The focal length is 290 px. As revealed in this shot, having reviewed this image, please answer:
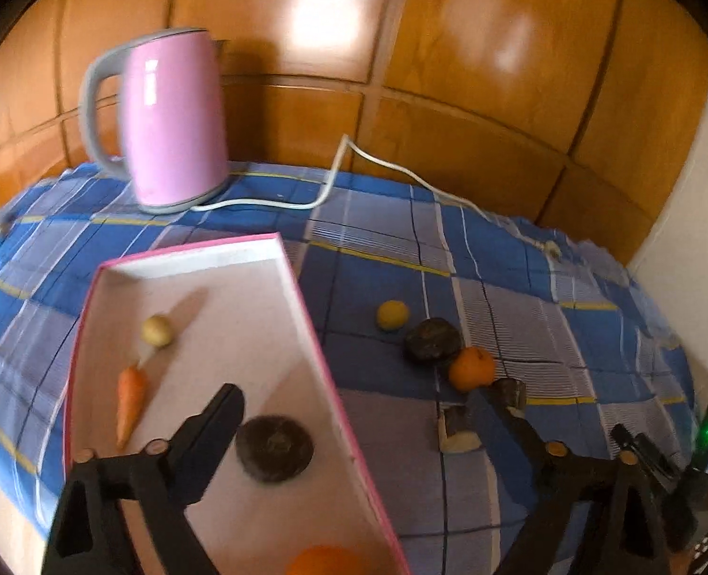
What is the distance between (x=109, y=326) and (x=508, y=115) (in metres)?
0.60

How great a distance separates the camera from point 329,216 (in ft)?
1.19

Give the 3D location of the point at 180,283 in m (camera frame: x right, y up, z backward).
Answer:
(-0.162, 0.005, -0.237)

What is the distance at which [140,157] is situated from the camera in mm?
259

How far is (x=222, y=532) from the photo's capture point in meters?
0.11

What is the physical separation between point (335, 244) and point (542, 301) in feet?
0.93

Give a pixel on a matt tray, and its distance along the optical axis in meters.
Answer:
(244, 295), 0.242 meters

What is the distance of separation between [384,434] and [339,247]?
0.665 ft

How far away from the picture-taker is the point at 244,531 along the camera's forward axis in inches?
4.49

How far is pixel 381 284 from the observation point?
29.1cm

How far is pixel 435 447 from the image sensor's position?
17.9 cm

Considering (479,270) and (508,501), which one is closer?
(508,501)

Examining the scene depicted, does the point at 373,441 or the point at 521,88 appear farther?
the point at 521,88

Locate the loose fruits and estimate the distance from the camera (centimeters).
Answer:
[458,366], 20.7 centimeters

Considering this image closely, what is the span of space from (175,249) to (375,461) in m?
0.24

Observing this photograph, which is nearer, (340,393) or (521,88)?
(340,393)

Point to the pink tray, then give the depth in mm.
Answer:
(305, 324), 197 mm

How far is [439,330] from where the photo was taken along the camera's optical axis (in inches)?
8.75

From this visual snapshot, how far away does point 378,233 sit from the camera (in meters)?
0.35

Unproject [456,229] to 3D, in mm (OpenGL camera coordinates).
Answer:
(147, 85, -397)
